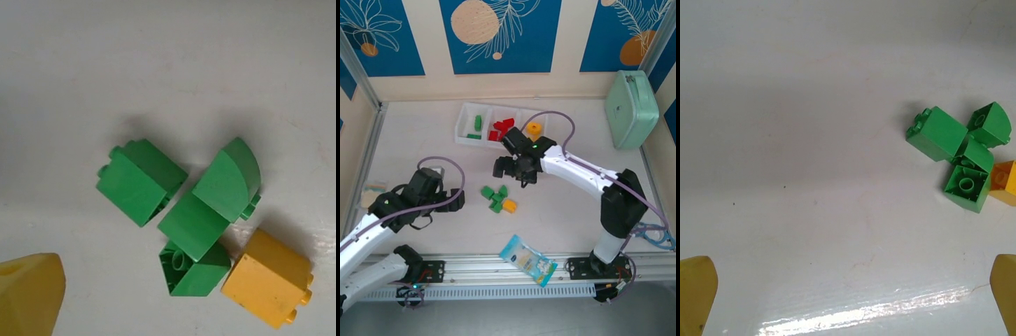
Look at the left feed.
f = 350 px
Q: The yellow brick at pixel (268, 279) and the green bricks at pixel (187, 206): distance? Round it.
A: 6 cm
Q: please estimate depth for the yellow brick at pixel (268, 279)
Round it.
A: 19 cm
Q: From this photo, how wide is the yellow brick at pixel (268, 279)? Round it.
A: 4 cm
